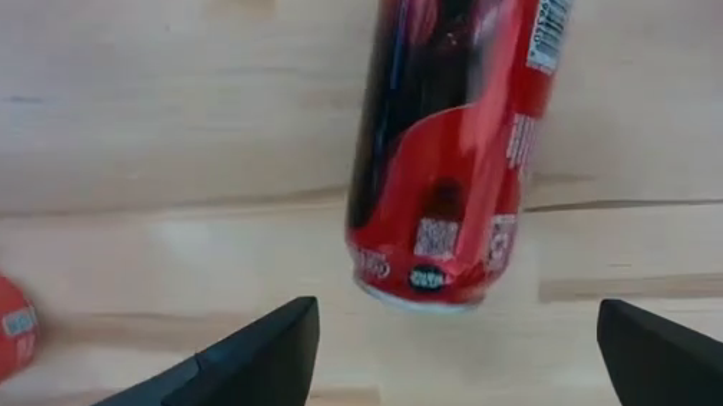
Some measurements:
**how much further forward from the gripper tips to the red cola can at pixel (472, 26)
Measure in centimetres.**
5.1 centimetres ahead.

